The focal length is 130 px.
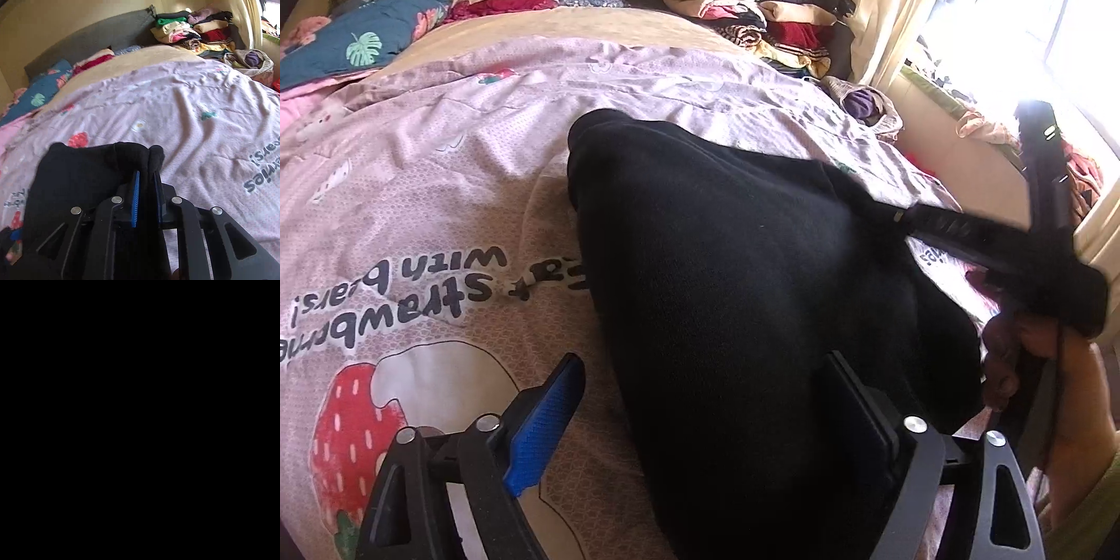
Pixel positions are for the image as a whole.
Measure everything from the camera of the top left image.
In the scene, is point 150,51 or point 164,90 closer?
point 164,90

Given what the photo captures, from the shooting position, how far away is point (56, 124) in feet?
1.282

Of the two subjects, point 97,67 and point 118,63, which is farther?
point 97,67

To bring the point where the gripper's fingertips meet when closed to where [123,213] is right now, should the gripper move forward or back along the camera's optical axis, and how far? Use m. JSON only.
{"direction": "back", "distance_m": 0.063}

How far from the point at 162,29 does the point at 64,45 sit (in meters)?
1.334

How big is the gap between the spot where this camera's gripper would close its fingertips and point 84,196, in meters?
0.075

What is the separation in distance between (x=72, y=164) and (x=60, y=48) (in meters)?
2.048

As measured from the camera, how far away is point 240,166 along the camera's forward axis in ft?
0.448

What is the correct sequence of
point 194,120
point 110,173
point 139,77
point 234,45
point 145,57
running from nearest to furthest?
point 110,173 < point 194,120 < point 139,77 < point 145,57 < point 234,45

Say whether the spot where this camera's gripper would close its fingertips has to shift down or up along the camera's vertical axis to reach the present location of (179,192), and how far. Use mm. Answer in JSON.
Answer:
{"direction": "down", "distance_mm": 26}

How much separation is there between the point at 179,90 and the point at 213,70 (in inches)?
7.99

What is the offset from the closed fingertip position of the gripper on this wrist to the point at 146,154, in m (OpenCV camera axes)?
(-0.001, -0.022, 0.017)

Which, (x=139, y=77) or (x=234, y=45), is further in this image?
(x=234, y=45)

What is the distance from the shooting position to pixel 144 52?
39.08 inches

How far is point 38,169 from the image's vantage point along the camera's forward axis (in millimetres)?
160

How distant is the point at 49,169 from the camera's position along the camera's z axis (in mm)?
159

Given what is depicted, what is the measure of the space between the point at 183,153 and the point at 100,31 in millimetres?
1911

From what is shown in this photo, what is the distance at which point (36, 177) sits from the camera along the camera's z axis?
14.9 cm

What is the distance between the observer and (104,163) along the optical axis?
155mm

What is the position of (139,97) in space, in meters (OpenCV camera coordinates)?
(-0.003, -0.114, 0.343)

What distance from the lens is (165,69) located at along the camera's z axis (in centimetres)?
43.4

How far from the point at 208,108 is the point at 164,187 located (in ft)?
0.701

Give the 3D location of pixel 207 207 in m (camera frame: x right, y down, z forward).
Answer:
(0.076, 0.077, 0.121)

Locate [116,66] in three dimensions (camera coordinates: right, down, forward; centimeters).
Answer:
(-17.3, -52.1, 82.9)

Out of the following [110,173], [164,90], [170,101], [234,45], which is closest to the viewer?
[110,173]

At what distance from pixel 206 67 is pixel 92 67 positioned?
4.089 ft

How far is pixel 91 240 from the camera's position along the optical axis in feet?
0.139
